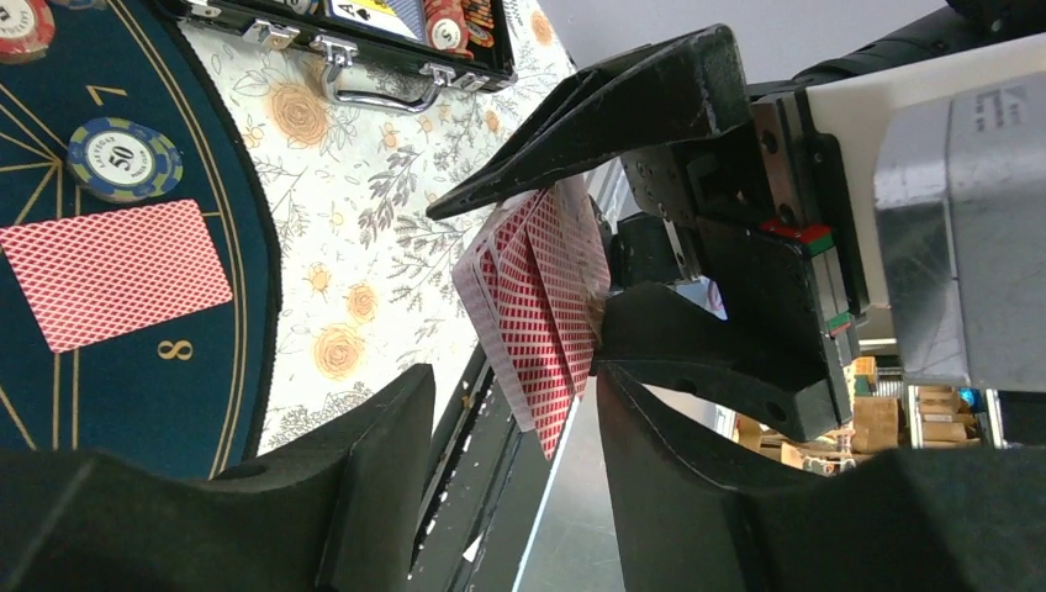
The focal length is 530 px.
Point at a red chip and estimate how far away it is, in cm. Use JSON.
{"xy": [33, 36], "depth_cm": 25.4}
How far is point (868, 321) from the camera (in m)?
0.147
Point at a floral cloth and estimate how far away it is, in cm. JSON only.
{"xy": [354, 165], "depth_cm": 40.7}
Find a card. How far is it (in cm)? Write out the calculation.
Pixel: (117, 270)
Edge pixels: (99, 213), (134, 329)
Size in the image = √((134 − 99)² + (329 − 213)²) = 121 px
True size ≈ 6.3 cm
Distance = focal length × true size ÷ size in the image = 530 × 6.3 ÷ 121 = 27.6 cm
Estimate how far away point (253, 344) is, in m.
0.328
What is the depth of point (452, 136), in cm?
49.5
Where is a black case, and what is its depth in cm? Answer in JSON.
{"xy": [420, 62], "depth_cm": 42.7}
